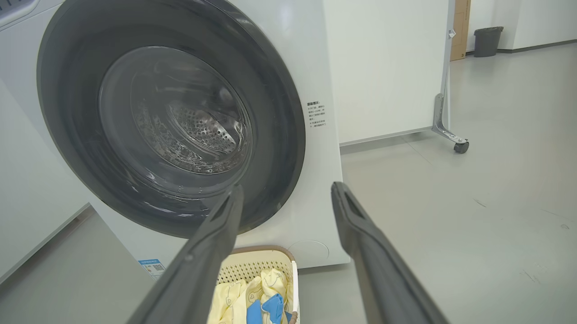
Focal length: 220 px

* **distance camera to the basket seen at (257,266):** 567 millimetres
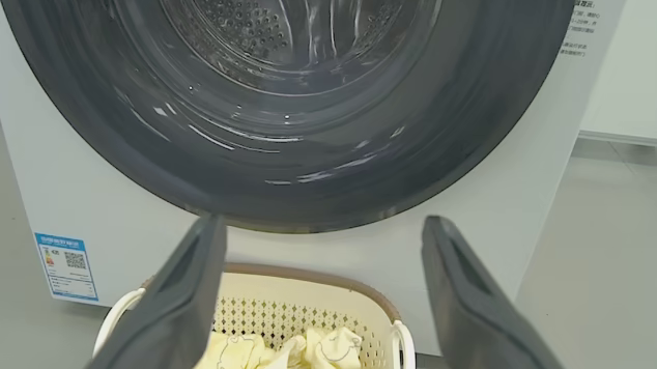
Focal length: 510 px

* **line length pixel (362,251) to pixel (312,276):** 67 millimetres
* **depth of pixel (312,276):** 590 millimetres
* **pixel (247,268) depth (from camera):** 594 millimetres
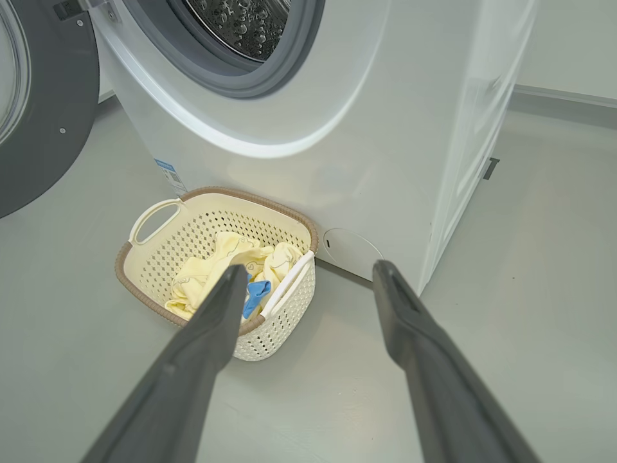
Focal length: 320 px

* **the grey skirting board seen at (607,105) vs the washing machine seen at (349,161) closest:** The washing machine
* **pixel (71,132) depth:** 456 millimetres
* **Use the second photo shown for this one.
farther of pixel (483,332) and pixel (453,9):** Pixel (453,9)
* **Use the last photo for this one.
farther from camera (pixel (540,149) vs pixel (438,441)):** Pixel (540,149)
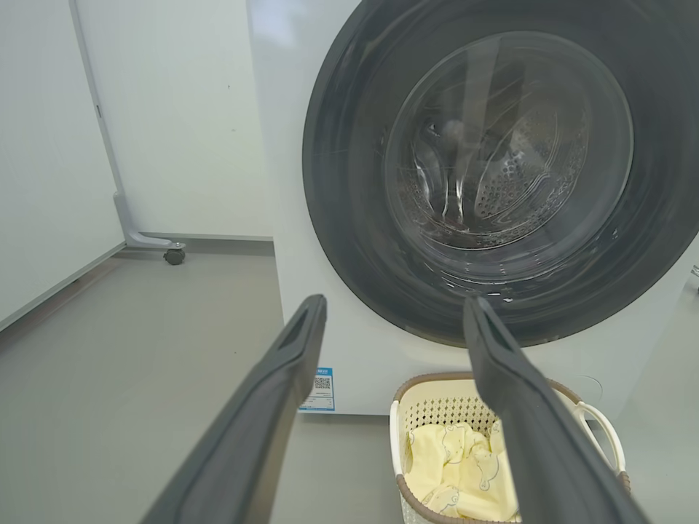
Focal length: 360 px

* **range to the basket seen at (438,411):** 576 millimetres
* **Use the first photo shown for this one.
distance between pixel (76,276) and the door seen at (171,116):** 818 millimetres
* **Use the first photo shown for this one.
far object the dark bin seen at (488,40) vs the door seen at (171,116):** The dark bin
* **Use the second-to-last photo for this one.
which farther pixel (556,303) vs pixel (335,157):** Pixel (556,303)
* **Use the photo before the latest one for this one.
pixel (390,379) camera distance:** 442 millimetres
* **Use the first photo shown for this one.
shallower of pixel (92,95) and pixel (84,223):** Pixel (92,95)
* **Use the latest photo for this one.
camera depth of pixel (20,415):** 700 millimetres
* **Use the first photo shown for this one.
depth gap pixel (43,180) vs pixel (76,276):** 173 millimetres
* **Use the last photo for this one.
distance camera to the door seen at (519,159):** 445 millimetres
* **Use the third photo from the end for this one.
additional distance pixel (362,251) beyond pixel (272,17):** 78 millimetres
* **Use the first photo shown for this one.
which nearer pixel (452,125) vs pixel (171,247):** Pixel (171,247)
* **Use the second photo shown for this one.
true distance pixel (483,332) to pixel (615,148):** 1351 millimetres
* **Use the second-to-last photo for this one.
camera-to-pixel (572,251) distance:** 533 millimetres
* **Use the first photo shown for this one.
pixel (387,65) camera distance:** 951 millimetres
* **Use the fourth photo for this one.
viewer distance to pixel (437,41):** 351 millimetres
